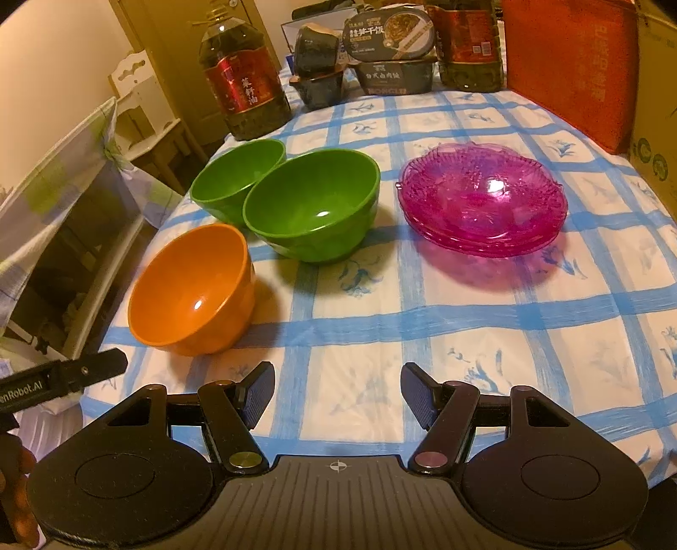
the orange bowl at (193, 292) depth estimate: 35 centimeters
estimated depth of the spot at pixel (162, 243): 49 centimeters
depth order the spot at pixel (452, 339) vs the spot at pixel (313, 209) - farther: the spot at pixel (313, 209)
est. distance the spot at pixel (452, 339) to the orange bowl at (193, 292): 29 centimeters
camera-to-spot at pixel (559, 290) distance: 25 centimeters
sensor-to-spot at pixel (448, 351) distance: 25 centimeters
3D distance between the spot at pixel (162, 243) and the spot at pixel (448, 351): 48 centimeters
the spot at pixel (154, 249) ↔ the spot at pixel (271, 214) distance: 27 centimeters
